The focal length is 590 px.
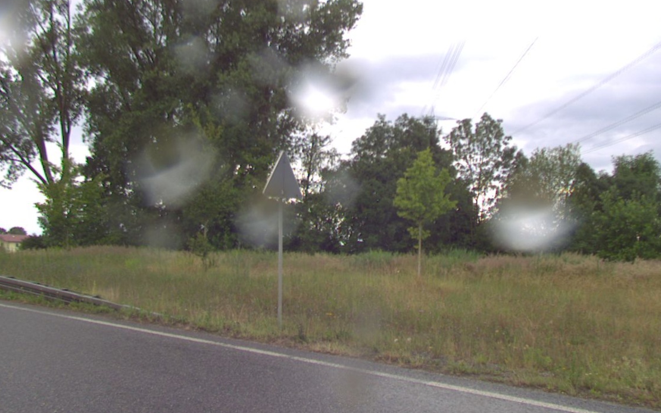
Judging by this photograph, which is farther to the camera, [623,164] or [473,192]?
[623,164]

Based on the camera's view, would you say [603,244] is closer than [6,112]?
Yes

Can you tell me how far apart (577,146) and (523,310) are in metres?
29.8

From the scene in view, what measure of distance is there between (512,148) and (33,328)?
3261 centimetres

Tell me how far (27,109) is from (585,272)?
1767 inches

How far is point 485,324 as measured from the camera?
442 inches

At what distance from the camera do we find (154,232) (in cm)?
4875

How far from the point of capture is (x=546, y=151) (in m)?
40.5

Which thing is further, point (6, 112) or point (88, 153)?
point (88, 153)

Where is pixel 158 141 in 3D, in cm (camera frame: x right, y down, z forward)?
(-1548, -566, 5333)

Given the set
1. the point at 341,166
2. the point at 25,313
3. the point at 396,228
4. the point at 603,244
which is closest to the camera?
the point at 25,313

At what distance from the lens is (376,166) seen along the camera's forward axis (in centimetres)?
4196

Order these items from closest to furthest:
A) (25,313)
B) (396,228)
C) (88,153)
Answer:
(25,313) < (396,228) < (88,153)

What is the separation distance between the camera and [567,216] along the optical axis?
38.5 metres

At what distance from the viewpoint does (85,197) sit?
96.5 feet

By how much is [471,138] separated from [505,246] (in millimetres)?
7303

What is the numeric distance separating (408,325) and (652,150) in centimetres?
3853

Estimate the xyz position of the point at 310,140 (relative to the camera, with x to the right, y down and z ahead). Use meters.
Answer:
(-1.89, -6.11, 56.59)

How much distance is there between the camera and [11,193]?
182ft

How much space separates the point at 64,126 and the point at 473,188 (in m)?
39.7

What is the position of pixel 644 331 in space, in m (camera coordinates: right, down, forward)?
(5.01, 1.94, 9.59)

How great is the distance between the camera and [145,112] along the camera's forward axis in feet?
202

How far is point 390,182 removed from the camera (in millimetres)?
41303
